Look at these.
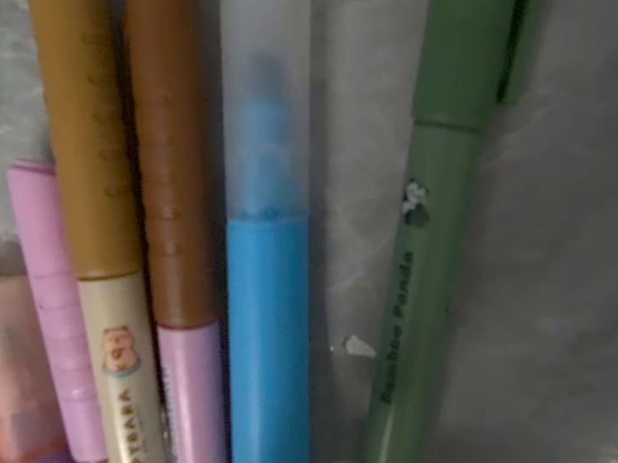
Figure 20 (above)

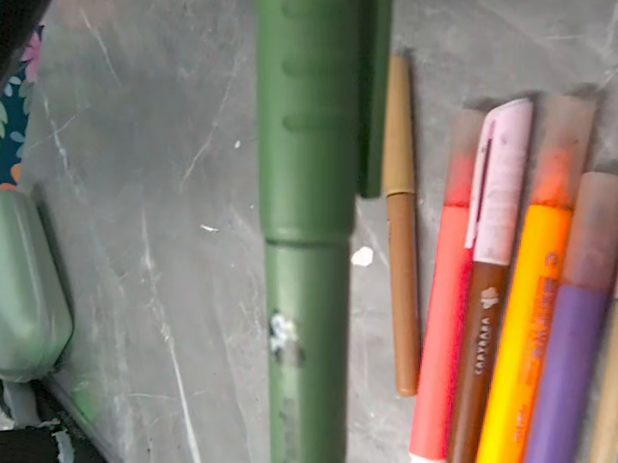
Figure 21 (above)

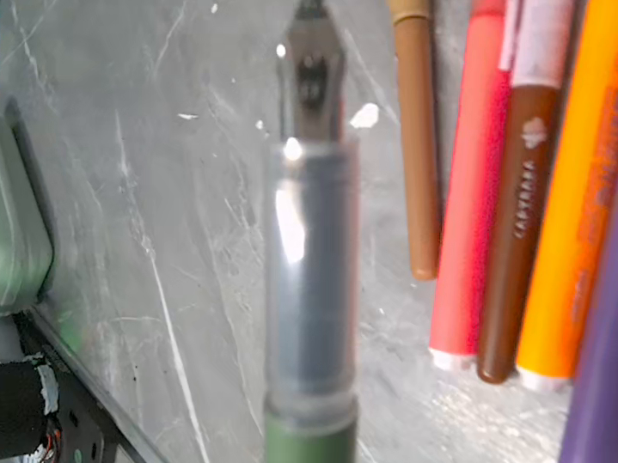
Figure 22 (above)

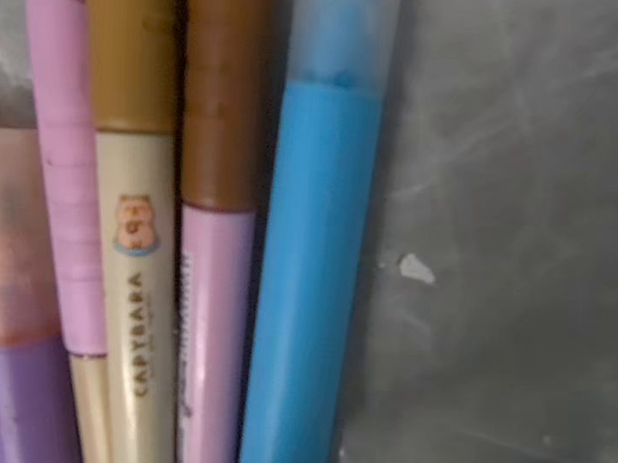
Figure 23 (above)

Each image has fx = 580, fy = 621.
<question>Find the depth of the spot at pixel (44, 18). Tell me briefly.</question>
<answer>About 0.092 m.</answer>
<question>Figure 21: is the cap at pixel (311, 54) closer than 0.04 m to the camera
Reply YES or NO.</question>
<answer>NO</answer>
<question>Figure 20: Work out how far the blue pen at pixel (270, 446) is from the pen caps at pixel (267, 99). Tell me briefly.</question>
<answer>0.059 m</answer>
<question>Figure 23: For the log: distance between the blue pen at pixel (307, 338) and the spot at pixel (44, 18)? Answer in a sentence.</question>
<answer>They're about 0.062 m apart.</answer>
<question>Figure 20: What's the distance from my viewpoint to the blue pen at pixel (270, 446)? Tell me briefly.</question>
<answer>Somewhere near 0.106 m.</answer>
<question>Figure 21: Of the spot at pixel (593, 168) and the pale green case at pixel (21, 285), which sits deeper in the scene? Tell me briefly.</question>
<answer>the pale green case at pixel (21, 285)</answer>
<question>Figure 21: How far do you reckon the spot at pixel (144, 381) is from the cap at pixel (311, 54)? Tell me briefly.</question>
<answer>Straight line: 0.366 m.</answer>
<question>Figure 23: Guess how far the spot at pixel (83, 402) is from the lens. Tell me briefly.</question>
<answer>Roughly 0.104 m from the viewpoint.</answer>
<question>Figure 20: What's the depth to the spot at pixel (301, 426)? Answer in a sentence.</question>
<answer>The spot at pixel (301, 426) sits about 0.109 m away.</answer>
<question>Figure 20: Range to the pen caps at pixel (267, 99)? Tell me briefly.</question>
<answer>Estimated at 0.101 m.</answer>
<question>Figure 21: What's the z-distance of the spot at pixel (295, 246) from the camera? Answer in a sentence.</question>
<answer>The spot at pixel (295, 246) sits about 0.074 m away.</answer>
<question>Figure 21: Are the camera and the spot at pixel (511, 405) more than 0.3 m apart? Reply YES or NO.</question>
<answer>NO</answer>
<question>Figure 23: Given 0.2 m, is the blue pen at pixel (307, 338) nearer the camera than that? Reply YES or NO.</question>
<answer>YES</answer>
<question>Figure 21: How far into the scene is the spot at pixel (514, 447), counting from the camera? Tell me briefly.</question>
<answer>Somewhere near 0.200 m.</answer>
